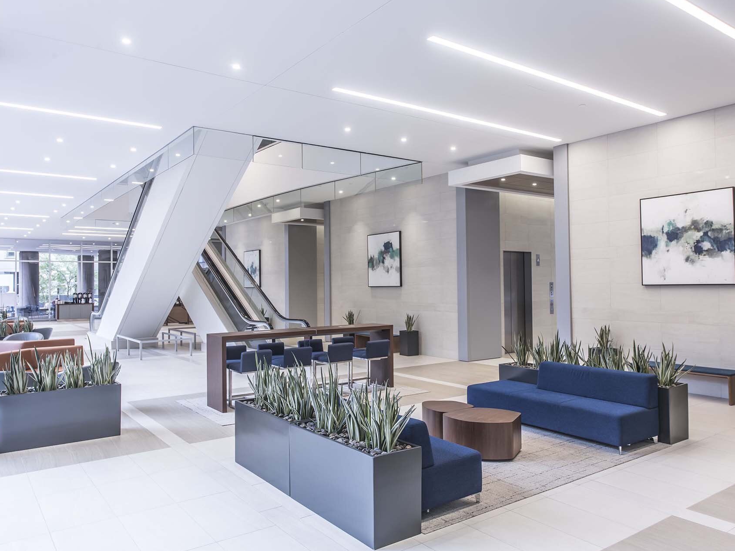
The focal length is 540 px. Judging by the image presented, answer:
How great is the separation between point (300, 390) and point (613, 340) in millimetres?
5665

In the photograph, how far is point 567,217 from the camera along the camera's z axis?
8.50m

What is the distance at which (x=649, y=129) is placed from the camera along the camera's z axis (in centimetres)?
748

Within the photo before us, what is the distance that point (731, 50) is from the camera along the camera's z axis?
5.02m

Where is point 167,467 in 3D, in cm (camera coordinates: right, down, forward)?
(-165, 159, 458)

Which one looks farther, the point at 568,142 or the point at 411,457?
the point at 568,142

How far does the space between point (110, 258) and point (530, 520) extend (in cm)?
2664

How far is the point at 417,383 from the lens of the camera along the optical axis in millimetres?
8194

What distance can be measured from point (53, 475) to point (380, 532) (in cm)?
290

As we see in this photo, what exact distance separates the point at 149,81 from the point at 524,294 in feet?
28.4

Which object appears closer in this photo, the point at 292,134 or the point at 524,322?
the point at 292,134

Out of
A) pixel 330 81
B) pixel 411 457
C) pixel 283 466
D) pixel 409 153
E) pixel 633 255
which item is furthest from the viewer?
pixel 409 153

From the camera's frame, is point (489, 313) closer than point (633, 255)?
No

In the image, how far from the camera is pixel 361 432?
3406mm

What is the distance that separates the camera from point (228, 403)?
6.81 meters

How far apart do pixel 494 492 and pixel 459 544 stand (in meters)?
0.86

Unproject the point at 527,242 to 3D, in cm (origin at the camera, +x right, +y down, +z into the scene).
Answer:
(349, -73, 1170)

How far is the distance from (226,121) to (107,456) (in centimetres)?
427

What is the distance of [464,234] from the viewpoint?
1048cm

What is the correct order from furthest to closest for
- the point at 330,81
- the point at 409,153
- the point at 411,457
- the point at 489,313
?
the point at 489,313
the point at 409,153
the point at 330,81
the point at 411,457

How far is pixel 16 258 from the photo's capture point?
24.6m

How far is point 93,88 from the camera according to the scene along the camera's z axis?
583 cm

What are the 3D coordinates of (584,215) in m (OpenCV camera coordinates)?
(3.36, -0.93, 8.30)
